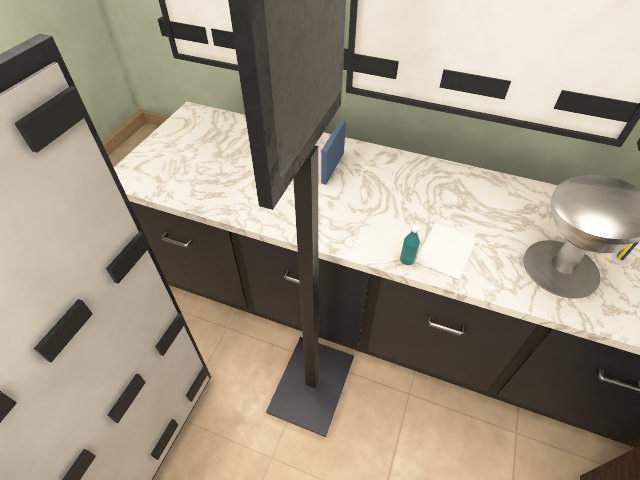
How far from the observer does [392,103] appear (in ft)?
10.742

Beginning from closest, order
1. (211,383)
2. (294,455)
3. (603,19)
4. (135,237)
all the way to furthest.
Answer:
(135,237)
(603,19)
(294,455)
(211,383)

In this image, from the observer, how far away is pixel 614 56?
165.6 cm

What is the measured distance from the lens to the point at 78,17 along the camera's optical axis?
3437 mm

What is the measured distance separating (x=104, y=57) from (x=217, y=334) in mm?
2807

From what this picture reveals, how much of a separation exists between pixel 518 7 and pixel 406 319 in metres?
1.457

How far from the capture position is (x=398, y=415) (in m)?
2.375

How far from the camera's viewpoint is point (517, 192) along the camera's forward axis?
2.229 m

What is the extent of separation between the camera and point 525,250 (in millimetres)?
1966

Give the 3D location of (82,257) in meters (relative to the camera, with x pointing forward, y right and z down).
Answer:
(1.278, -0.723, 0.053)

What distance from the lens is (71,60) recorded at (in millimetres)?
3483

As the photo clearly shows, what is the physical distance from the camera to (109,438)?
167.2 cm

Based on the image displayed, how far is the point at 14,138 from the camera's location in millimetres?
980

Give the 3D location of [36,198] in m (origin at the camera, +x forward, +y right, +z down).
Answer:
(1.076, -0.727, -0.106)

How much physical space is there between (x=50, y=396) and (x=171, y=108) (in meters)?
3.452

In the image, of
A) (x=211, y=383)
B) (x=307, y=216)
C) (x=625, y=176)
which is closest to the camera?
(x=307, y=216)

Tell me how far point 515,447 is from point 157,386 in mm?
1885

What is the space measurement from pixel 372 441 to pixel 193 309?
1.409m

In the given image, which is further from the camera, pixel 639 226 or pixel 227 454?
pixel 227 454

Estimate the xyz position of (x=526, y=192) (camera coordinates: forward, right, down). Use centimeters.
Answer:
(222.9, 109.7, -25.2)

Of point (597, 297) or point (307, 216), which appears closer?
point (307, 216)

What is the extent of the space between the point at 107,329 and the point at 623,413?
2368 millimetres

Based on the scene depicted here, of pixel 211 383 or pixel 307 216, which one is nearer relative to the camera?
pixel 307 216
